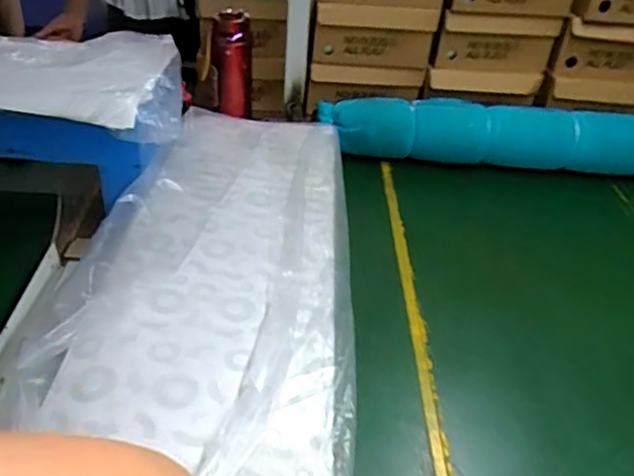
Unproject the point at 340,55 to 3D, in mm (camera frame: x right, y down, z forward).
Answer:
(47, -378, 1223)

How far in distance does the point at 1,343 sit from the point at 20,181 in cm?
41.7

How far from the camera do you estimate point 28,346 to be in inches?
23.08

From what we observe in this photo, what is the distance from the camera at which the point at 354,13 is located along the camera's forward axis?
1.179 meters

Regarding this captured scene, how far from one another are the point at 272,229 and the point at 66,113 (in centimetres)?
34.1

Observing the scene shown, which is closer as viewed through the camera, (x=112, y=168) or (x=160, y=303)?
(x=160, y=303)

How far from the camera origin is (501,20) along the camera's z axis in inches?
48.50

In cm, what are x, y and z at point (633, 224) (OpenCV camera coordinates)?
(59.3, -2.6, 113.0)

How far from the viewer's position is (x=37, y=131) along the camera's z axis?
0.849 meters

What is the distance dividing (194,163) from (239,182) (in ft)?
0.339

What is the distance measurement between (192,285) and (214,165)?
31.8cm

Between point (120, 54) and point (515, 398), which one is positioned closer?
point (515, 398)

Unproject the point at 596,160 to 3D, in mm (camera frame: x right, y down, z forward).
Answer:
(577, -160, 1244)

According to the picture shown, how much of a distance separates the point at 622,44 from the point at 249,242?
3.074 ft

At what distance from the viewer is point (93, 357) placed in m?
0.656

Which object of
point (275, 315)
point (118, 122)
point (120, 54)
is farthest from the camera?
point (120, 54)

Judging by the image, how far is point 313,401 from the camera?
62.7 cm

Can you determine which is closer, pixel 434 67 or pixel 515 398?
pixel 515 398

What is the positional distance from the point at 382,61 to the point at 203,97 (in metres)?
0.382

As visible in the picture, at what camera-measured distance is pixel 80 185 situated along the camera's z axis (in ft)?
3.551

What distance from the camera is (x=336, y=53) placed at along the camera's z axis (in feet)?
4.008

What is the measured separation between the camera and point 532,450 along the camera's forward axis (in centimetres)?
69.9

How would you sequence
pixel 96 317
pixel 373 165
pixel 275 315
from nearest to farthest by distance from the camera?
pixel 96 317 → pixel 275 315 → pixel 373 165
